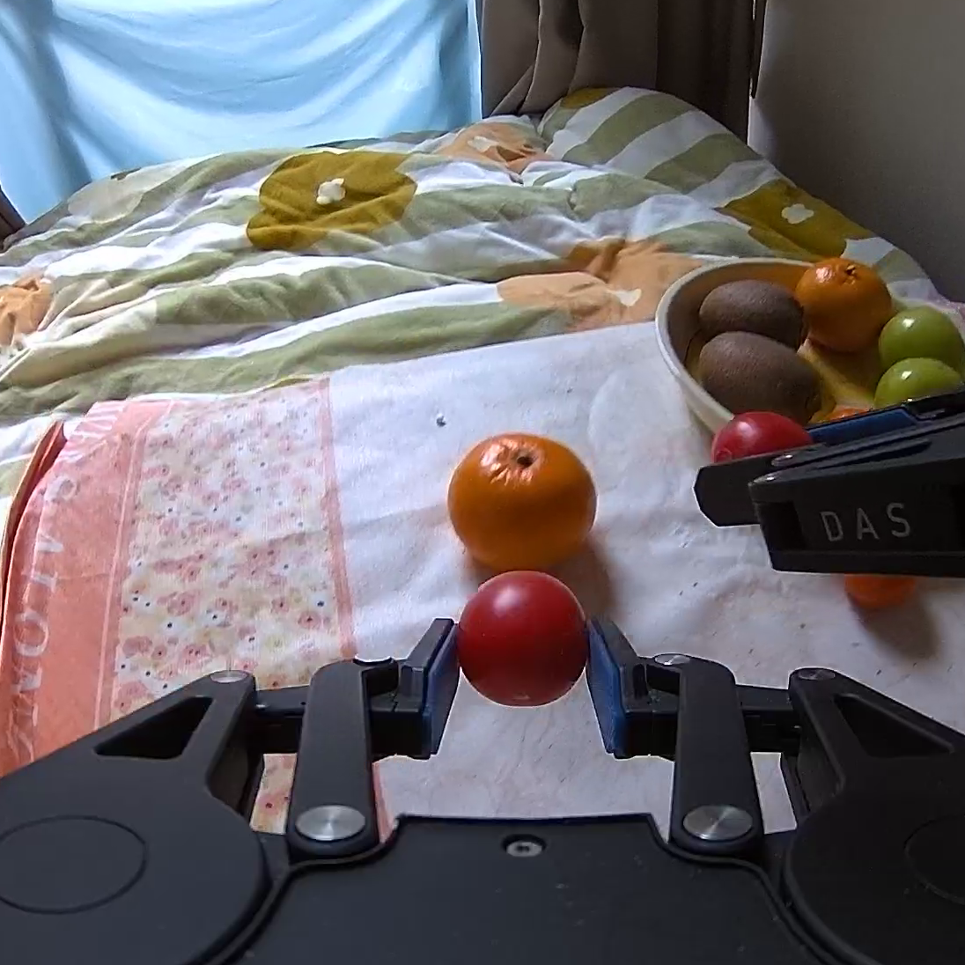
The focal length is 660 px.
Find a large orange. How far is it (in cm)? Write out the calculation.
Position in the image: (522, 499)
Edge pixels: (447, 506), (595, 497)
Size in the image = sqrt((595 - 447)**2 + (506 - 497)**2) = 148 px
True size ~ 5.6 cm
Distance = focal length * true size / size in the image = 660 * 5.6 / 148 = 25.0 cm
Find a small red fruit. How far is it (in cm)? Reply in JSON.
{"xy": [522, 646], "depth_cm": 13.3}
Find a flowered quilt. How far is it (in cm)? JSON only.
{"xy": [233, 273], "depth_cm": 76.1}
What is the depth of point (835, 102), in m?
1.005
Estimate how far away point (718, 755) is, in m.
0.075
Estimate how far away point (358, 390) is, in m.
0.340
